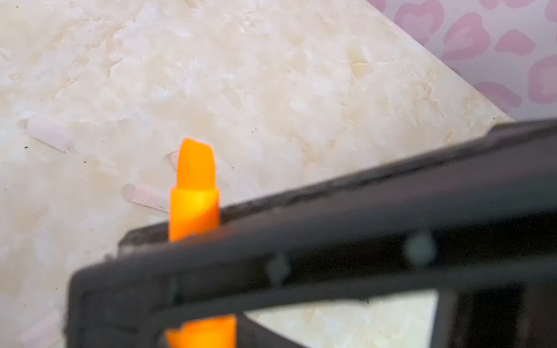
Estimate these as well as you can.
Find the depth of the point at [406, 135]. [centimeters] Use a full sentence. The point at [406, 135] appears at a camera distance of 46 centimeters.
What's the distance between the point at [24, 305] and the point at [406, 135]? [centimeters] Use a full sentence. The point at [24, 305] and the point at [406, 135] sit about 40 centimeters from each other.
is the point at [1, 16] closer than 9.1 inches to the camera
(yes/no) No
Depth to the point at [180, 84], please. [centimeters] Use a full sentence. From where the picture was taken, the point at [180, 84] is about 37 centimeters away.
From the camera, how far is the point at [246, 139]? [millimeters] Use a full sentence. The estimated depth of the point at [246, 139] from the camera is 367 millimeters.
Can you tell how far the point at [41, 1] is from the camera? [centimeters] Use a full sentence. Along the camera's viewing axis, the point at [41, 1] is 35 centimeters out.
